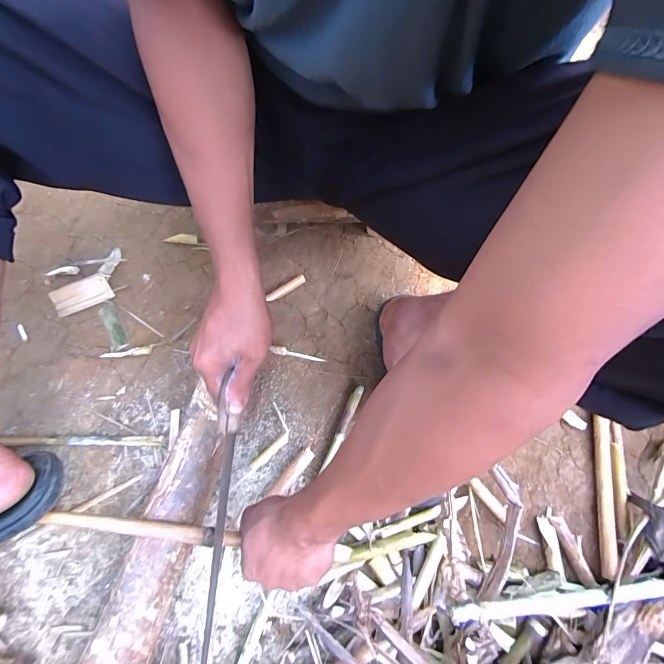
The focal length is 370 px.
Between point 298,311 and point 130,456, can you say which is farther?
point 298,311

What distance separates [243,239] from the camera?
32.6 cm

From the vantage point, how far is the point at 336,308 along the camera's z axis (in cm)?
57.1

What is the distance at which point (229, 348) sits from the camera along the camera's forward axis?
1.090 ft

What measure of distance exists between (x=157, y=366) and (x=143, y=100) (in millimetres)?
338

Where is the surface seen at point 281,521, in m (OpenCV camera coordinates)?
(-0.046, 0.171, 0.331)

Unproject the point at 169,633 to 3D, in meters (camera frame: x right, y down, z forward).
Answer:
(-0.182, 0.339, 0.413)

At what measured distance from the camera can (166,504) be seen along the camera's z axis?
409mm

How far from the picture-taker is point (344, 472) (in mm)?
265

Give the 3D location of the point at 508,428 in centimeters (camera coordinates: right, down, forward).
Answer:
(8.5, 4.7, 17.8)

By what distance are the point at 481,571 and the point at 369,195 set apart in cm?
44.6

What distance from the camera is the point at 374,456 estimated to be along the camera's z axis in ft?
0.762

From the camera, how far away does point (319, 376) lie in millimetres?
540

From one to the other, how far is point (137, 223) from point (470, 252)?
22.25 inches

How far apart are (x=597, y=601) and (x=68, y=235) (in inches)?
35.45

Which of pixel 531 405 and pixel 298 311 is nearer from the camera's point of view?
pixel 531 405

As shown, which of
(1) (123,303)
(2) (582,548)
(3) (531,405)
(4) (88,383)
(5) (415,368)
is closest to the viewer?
(3) (531,405)

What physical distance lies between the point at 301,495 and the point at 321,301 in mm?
323

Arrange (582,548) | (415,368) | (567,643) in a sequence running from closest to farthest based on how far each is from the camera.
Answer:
(415,368) → (567,643) → (582,548)

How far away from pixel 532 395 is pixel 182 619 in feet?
1.545

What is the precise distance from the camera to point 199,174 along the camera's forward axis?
0.309m

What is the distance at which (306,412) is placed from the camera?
1.689 feet

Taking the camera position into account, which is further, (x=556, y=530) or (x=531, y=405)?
(x=556, y=530)
